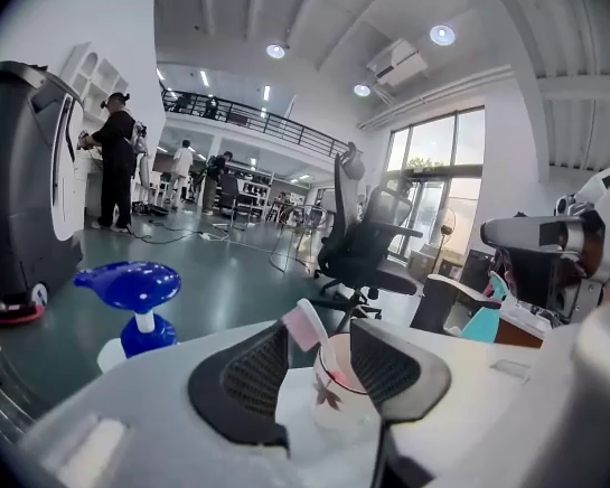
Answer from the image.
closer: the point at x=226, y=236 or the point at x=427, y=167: the point at x=226, y=236
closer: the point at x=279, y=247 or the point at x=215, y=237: the point at x=215, y=237
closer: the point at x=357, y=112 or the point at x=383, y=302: the point at x=383, y=302
